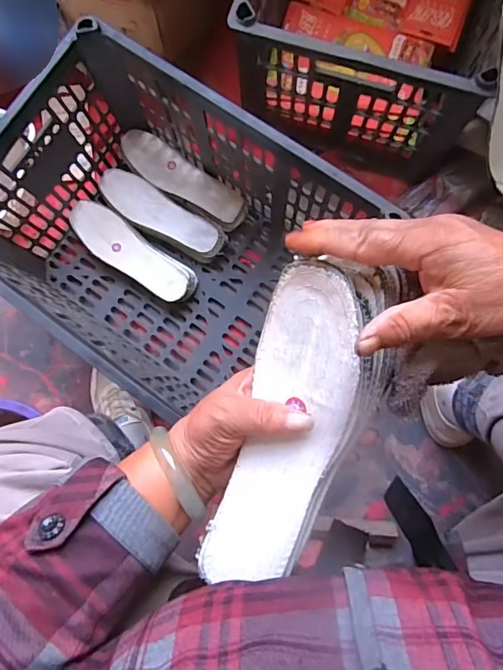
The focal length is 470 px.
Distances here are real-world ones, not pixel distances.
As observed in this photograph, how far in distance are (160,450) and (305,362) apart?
12.5 cm

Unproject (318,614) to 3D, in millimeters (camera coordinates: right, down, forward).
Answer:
(35, 146, 253)

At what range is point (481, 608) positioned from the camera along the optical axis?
259 mm

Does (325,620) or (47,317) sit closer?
(325,620)

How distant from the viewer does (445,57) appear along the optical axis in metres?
0.773

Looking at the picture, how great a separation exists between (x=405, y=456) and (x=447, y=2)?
2.459ft

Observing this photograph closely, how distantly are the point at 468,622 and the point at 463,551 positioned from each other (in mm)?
188

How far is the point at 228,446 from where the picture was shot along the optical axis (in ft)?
1.061

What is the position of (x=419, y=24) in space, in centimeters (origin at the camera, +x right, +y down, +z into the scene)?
(27.6, -51.3, 76.2)

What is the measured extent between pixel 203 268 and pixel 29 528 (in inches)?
21.92

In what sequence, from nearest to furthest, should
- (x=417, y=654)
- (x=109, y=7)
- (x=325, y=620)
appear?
(x=417, y=654), (x=325, y=620), (x=109, y=7)

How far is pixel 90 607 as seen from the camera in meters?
0.299

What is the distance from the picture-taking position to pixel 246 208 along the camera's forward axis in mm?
792

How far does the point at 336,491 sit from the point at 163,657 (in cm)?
57.0

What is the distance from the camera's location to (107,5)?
2.176 feet

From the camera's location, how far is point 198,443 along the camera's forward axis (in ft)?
1.061

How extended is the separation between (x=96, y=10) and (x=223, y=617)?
0.793 meters

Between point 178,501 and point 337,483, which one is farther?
point 337,483

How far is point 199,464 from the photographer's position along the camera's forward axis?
33.0 centimetres

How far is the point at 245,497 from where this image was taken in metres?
0.330

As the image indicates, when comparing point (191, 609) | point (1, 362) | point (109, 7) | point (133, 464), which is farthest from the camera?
point (1, 362)

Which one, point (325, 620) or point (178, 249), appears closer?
point (325, 620)

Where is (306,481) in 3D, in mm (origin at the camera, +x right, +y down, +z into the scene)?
(36, 96, 315)
